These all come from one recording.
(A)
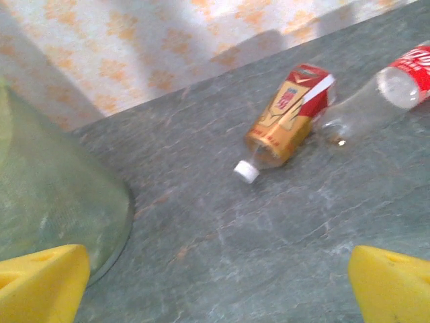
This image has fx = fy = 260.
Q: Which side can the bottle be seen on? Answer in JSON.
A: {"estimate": "right"}
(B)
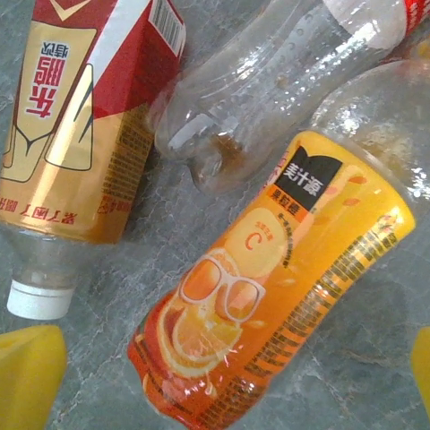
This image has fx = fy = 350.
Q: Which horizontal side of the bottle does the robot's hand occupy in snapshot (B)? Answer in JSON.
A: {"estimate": "left"}
